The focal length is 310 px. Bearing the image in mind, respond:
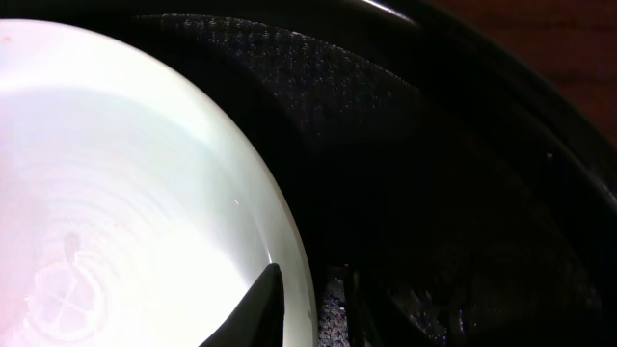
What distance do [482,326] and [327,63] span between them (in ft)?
0.336

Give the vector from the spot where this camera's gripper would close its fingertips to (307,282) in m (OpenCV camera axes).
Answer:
(0.001, 0.001, 0.008)

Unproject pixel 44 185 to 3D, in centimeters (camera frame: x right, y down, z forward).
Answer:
(-9.5, 0.5, 11.3)

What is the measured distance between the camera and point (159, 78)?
10.5 centimetres

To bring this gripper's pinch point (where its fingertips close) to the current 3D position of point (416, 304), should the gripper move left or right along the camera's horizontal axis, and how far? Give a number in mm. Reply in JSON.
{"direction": "right", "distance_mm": 38}

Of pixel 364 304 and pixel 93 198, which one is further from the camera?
pixel 93 198

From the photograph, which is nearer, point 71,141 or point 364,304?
point 364,304

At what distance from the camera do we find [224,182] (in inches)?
4.24

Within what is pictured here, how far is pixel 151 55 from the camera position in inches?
4.32

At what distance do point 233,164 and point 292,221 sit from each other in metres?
0.028

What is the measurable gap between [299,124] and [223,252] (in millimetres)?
52

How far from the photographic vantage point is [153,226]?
0.112 meters

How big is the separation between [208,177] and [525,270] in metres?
0.111

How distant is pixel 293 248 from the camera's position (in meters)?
0.102

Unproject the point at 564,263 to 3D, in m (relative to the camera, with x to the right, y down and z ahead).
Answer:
(0.084, 0.030, 0.100)

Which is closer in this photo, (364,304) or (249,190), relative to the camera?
(364,304)

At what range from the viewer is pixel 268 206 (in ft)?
0.341

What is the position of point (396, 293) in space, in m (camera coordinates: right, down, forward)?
(0.031, 0.041, 0.106)

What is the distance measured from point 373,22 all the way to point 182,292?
0.111 metres

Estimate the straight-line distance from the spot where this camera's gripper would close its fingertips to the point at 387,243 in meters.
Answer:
0.031

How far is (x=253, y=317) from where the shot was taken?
2.48 inches

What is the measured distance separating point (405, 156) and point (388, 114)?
0.015m

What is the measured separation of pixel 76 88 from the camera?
10.9 centimetres

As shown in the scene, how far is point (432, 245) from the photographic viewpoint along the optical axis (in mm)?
104
